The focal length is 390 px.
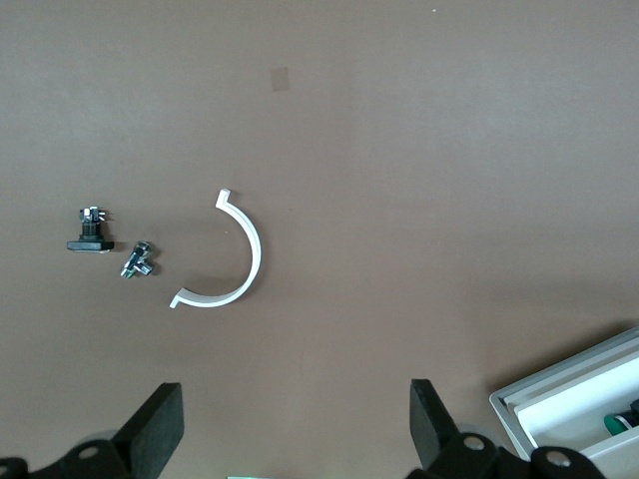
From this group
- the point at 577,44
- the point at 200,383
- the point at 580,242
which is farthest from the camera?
the point at 200,383

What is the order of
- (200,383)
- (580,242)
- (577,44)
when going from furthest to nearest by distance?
(200,383), (580,242), (577,44)

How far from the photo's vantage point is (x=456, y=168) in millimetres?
531

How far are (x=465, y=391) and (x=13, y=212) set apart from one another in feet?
2.414

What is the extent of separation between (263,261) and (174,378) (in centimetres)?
24.6

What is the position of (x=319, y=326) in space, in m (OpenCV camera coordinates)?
(-0.005, 0.126, 0.589)

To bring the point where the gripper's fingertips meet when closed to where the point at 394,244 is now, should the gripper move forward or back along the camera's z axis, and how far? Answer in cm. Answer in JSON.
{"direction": "forward", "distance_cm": 39.3}

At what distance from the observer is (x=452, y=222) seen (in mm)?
548

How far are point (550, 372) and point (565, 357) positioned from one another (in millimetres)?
36

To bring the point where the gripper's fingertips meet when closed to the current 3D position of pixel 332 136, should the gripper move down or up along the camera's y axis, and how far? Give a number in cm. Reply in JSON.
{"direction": "up", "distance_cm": 20.9}

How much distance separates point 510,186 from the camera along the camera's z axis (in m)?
0.534

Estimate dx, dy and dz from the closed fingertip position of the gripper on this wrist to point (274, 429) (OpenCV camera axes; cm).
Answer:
(-6.9, 24.2, 46.7)

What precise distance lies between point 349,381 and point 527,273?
313 mm

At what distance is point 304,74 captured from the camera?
0.509m

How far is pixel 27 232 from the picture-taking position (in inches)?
22.39

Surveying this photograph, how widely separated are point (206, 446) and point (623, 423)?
606 mm

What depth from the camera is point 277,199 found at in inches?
21.55

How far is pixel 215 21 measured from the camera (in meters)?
0.498

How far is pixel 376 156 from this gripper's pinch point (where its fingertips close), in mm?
418

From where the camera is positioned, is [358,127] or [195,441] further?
[195,441]

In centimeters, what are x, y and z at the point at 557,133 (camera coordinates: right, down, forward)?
(31.7, -14.9, 51.7)

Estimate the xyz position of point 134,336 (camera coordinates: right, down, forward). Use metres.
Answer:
(-0.294, 0.145, 0.601)

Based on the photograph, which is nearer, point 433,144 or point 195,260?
point 433,144

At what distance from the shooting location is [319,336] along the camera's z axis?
593mm

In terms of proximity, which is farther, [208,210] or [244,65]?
[208,210]

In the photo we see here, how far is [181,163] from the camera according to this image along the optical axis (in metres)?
0.540

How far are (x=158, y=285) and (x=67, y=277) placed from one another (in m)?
0.140
